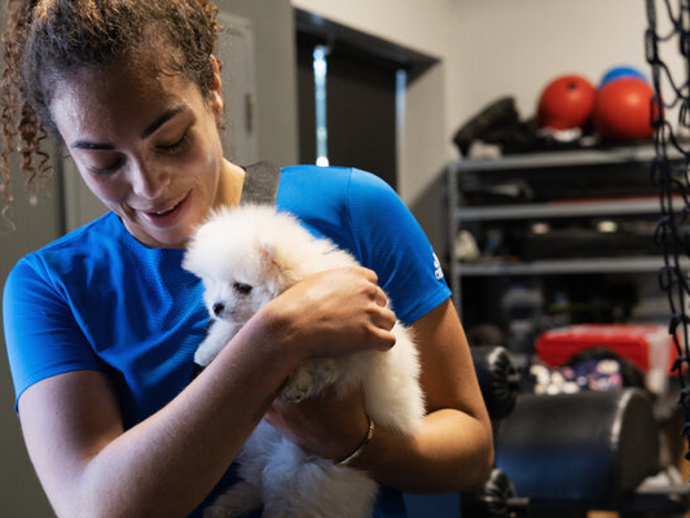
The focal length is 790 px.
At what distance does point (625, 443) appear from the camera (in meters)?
1.97

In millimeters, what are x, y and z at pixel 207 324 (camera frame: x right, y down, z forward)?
(-189, 90, 1093)

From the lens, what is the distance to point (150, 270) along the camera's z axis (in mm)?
1115

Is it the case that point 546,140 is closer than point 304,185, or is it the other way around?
point 304,185

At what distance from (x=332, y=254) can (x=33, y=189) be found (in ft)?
4.71

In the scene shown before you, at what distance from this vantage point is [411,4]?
5.48 m

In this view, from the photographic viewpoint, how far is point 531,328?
548 centimetres

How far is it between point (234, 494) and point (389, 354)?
0.29 metres

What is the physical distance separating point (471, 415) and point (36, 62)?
0.77 metres

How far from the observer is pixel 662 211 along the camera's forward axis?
83cm

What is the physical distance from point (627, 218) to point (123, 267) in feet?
16.6

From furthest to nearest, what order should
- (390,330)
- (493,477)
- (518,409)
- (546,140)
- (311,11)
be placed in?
(546,140)
(311,11)
(518,409)
(493,477)
(390,330)

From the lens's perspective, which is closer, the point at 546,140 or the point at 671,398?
the point at 671,398

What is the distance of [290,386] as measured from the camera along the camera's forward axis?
0.96 metres

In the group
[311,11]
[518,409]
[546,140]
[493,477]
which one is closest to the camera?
[493,477]

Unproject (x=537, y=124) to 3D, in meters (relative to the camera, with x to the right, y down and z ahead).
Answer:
(1.38, -0.96, 5.71)

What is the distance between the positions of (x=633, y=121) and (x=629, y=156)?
24 cm

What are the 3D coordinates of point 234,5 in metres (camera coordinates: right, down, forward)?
(-0.40, -0.92, 2.89)

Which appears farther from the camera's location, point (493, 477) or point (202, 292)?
point (493, 477)

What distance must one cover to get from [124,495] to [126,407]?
19 centimetres

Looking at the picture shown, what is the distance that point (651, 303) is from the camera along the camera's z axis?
18.3ft

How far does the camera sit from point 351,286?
93cm

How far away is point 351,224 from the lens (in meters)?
1.15
